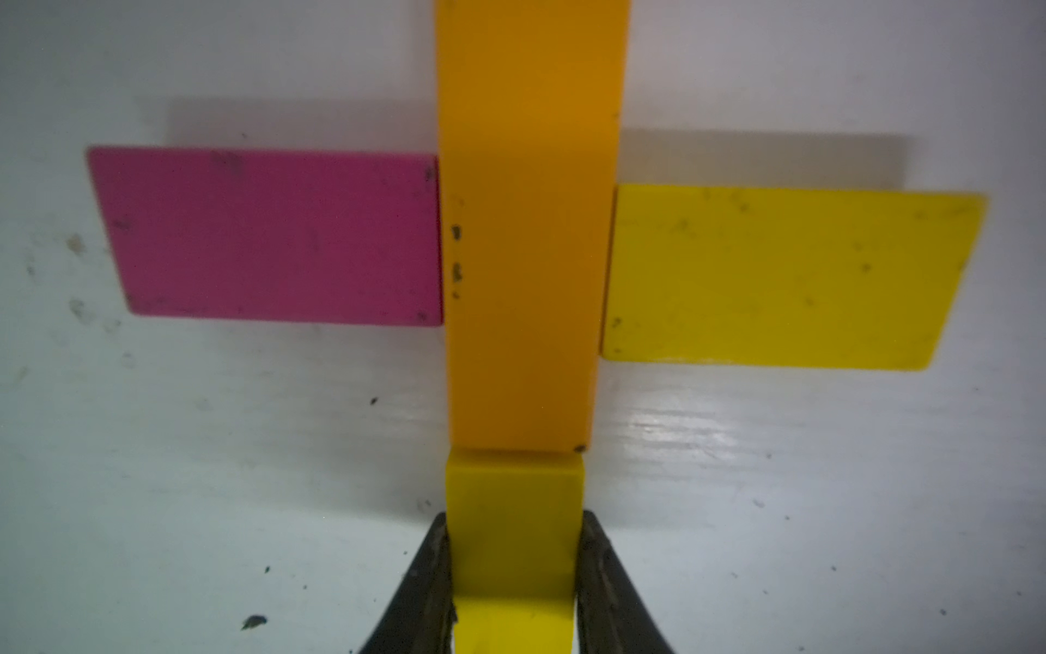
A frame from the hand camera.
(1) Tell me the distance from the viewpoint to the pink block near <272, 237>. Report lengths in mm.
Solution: 65 mm
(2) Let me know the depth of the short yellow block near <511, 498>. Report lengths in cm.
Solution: 7.7 cm
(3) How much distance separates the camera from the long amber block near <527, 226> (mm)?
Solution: 63 mm
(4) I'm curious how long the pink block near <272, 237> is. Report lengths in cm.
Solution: 6.0 cm
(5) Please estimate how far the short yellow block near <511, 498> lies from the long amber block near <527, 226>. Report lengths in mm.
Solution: 52 mm
